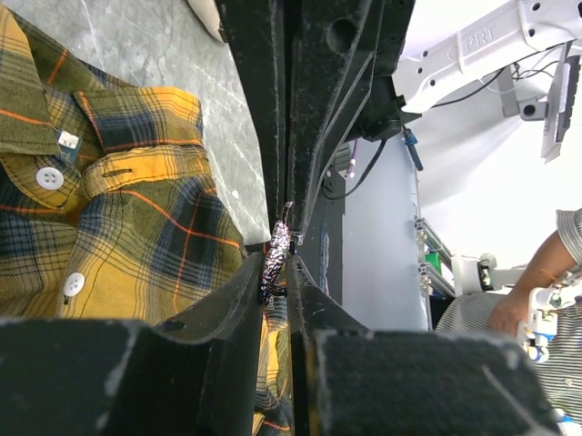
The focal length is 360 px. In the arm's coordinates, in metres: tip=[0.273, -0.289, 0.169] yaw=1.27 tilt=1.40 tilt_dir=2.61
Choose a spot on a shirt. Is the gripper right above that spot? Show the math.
Shirt: at (115, 222)
Where the gripper would land: (131, 293)
Gap right in the image: about -0.022 m
Gap up in the image: about 0.036 m
Image right, in the arm's axes = (cos(yaw), sin(yaw)) = (cos(1.27), sin(1.27)) = (0.296, 0.955)
Image up, in the arm's axes = (-sin(yaw), cos(yaw)) = (-0.955, 0.296)
Move = gap right * image right + gap up * image up = -0.022 * (0.296, 0.955) + 0.036 * (-0.955, 0.296) = (-0.041, -0.010) m
Goal = tip + move = (0.273, -0.289) + (-0.041, -0.010) = (0.232, -0.299) m
Length of the move = sqrt((-0.041)^2 + (-0.010)^2) = 0.042 m
Lined up (within 0.02 m)? 0.042 >= 0.02, so no
